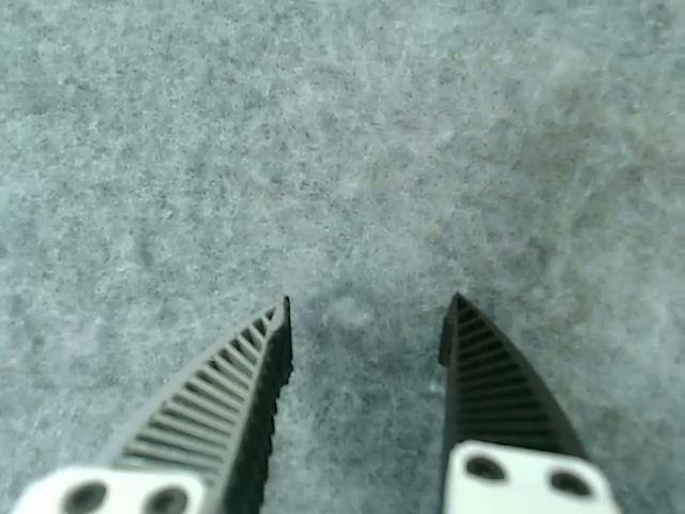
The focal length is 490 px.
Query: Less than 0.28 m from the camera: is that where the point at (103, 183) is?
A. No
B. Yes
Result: B
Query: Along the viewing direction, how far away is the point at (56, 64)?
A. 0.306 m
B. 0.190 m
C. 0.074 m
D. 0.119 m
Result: D
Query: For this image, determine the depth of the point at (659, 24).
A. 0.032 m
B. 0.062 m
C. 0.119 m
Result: C
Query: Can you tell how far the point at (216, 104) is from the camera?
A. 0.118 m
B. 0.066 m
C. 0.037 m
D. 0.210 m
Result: A
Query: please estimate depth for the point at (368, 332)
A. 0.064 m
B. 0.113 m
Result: B
